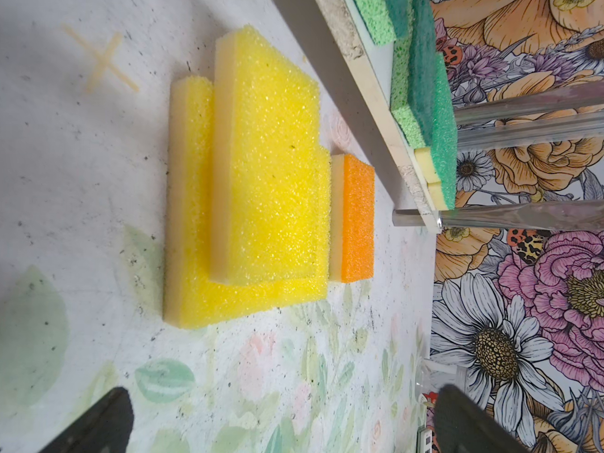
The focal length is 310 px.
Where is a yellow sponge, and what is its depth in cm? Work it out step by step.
Position in the image: (264, 201)
Edges: (263, 281), (265, 40)
Size in the image = √((265 − 263)² + (281 − 40)²) = 241 px
Real size ≈ 11.3 cm
Depth = focal length × real size ÷ size in the image = 310 × 11.3 ÷ 241 = 14.5 cm
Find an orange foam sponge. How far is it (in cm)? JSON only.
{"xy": [353, 174], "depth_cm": 30.3}
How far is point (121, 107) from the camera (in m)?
0.14
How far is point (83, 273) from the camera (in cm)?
12.8
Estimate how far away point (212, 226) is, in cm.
15.0
